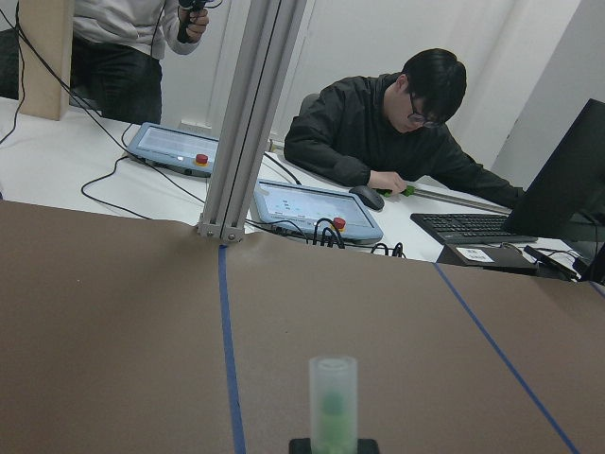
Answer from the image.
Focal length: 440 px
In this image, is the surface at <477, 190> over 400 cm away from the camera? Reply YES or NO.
NO
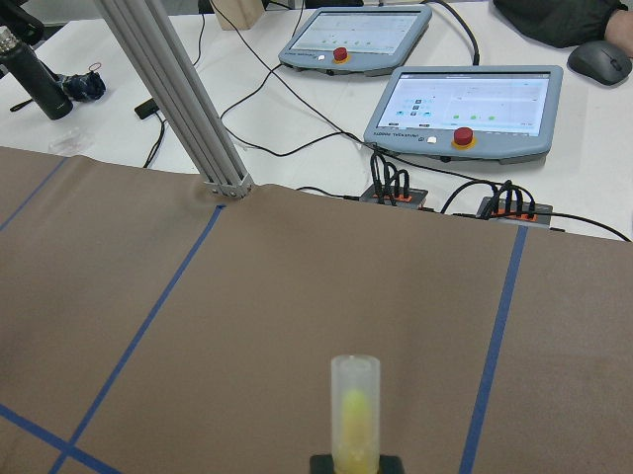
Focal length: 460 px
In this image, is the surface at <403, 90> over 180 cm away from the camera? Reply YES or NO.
NO
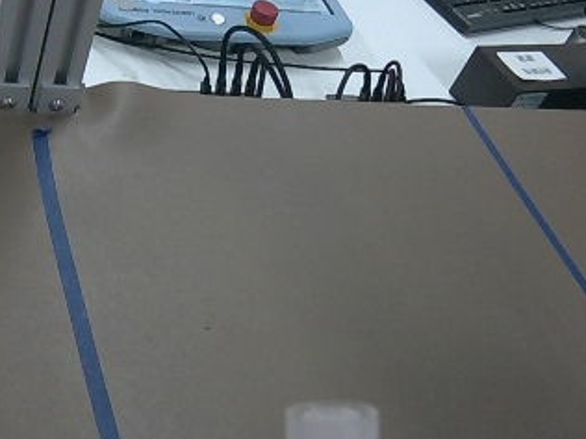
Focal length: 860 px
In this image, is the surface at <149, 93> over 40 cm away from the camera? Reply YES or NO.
YES
